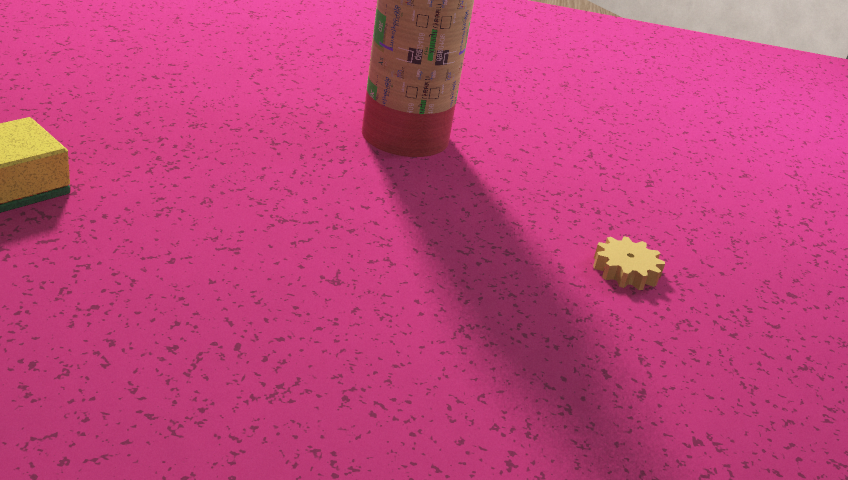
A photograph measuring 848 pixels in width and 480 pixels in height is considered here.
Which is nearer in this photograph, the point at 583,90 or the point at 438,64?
the point at 438,64

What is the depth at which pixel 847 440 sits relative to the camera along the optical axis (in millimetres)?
577

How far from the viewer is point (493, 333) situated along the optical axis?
0.614 metres

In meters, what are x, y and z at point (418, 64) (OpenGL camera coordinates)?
(-0.004, 0.137, -0.751)

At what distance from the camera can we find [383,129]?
0.788 m

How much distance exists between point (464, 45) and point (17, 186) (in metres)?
0.351

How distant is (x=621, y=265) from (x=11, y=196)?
0.422 metres

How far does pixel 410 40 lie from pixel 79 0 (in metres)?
0.420

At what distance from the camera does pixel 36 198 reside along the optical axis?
25.98 inches

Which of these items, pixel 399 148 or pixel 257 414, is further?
pixel 399 148

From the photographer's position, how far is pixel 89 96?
80.4 centimetres

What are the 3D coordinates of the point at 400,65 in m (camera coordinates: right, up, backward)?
(-0.018, 0.137, -0.754)

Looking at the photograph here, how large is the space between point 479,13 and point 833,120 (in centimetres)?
40.3

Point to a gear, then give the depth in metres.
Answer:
(628, 263), 0.683 metres

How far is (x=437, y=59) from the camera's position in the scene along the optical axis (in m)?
0.752

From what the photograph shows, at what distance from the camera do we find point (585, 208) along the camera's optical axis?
766 millimetres

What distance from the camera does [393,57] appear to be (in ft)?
2.473

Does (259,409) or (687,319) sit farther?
(687,319)
